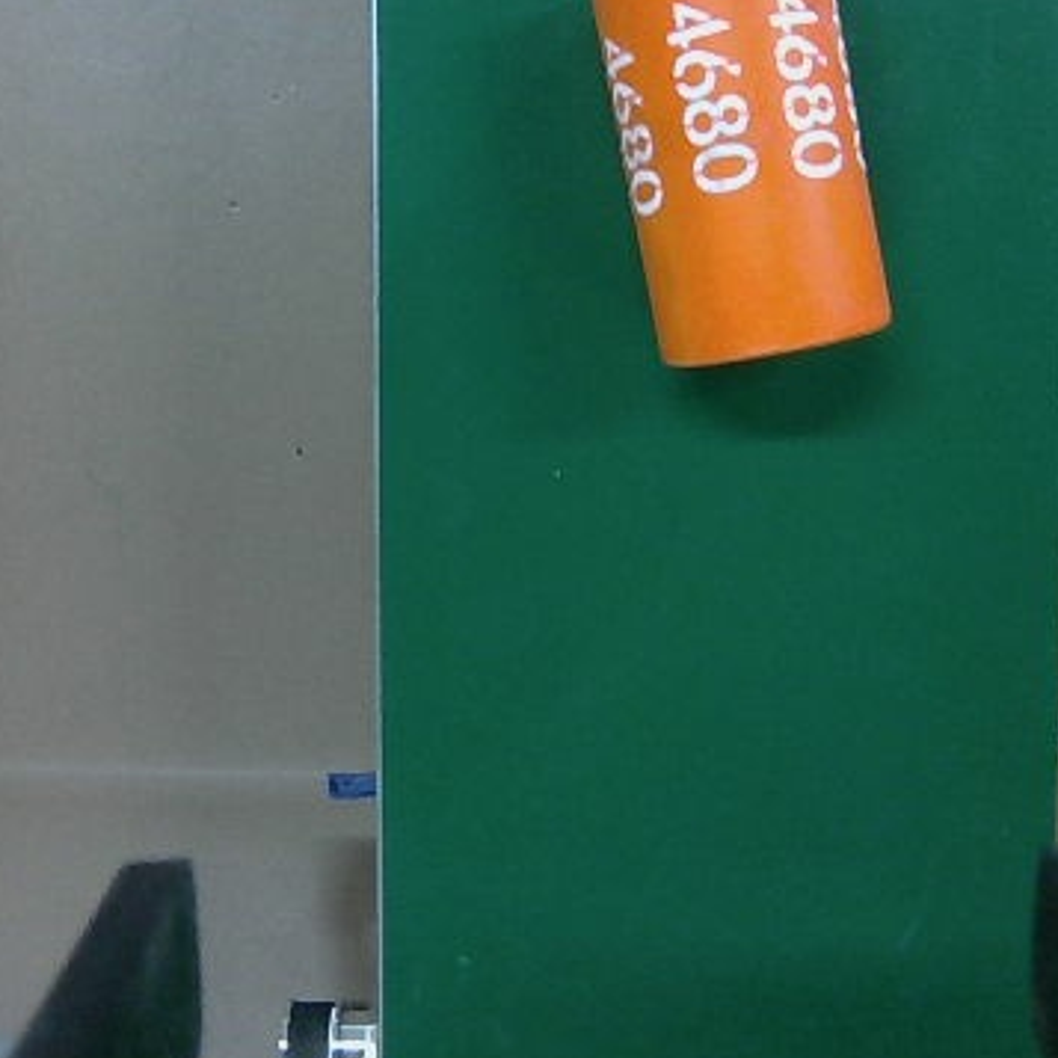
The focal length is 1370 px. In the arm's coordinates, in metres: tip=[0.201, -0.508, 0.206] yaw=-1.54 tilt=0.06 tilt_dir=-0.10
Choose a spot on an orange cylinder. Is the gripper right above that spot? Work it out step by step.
Orange cylinder: pixel (715, 7)
Spot straight below the gripper: (561, 640)
Gap right in the picture ≈ 0.029 m
Gap up in the picture ≈ 0.126 m
Picture right, in the arm's axes = (cos(yaw), sin(yaw)) = (cos(-1.54), sin(-1.54)) = (0.031, -1.000)
Picture up, in the arm's axes = (-sin(yaw), cos(yaw)) = (1.000, 0.031)
Move = gap right · picture right + gap up · picture up = 0.029 · (0.031, -1.000) + 0.126 · (1.000, 0.031) = (0.127, -0.025) m
New position = tip + move = (0.201, -0.508) + (0.127, -0.025) = (0.328, -0.533) m
Distance to move = √(0.127² + (-0.025)²) = 0.129 m
Lined up (within 0.02 m)? 0.129 ≥ 0.02, so no
